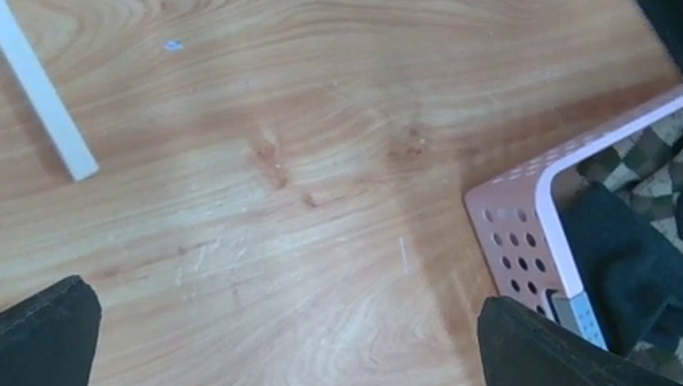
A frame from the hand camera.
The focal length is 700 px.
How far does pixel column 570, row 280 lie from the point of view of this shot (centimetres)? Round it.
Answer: The depth is 35 cm.
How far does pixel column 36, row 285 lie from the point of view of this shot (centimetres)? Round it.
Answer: The depth is 33 cm.
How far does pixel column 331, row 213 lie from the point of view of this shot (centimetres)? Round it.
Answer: The depth is 39 cm.
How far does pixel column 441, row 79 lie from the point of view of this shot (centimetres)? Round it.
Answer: The depth is 43 cm.
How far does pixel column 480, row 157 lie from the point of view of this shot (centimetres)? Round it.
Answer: The depth is 44 cm.
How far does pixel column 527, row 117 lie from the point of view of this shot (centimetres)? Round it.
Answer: The depth is 45 cm.
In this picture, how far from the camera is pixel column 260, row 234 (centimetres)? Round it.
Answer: The depth is 38 cm.
